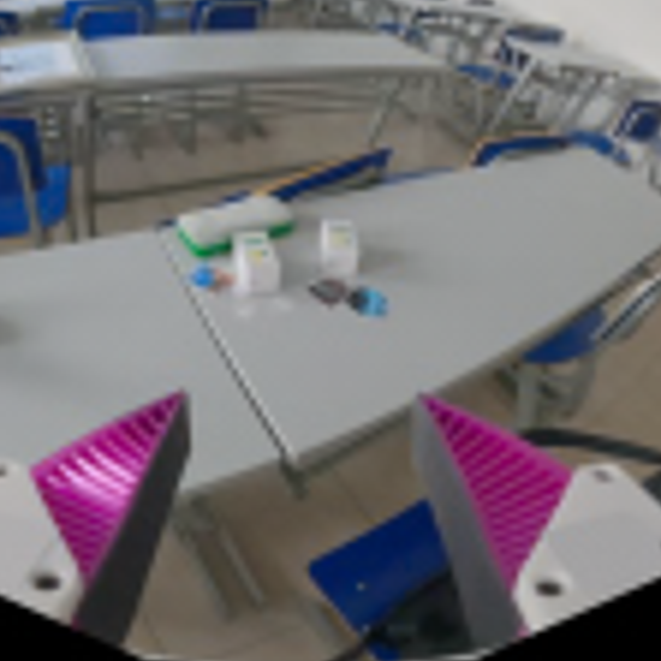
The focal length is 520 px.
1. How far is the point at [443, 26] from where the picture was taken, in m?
about 3.287m
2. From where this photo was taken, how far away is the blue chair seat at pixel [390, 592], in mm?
about 749mm
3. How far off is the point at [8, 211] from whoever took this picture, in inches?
about 45.4in
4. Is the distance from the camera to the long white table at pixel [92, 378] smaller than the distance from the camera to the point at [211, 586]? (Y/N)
Y
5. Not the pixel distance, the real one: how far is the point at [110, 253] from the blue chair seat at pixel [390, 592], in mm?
about 658mm
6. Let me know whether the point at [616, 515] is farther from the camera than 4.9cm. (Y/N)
Y
